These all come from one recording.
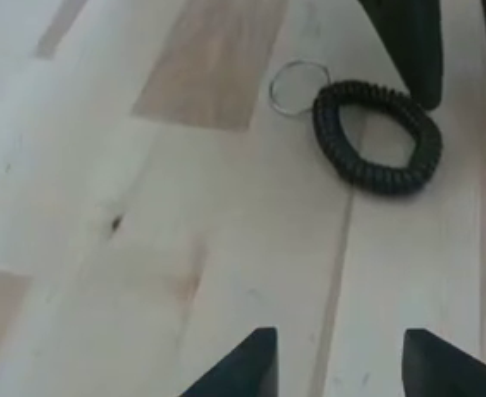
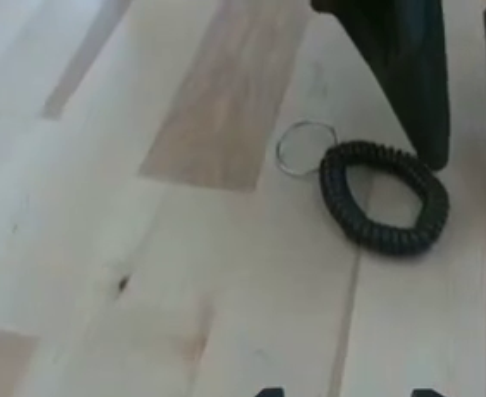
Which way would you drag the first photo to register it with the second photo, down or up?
down
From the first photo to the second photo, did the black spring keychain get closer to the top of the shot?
no
